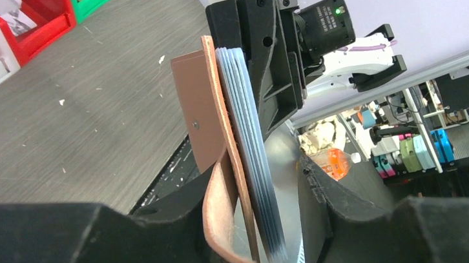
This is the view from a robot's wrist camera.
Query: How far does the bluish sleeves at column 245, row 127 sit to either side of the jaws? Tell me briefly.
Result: Around 0.7 cm to the left.
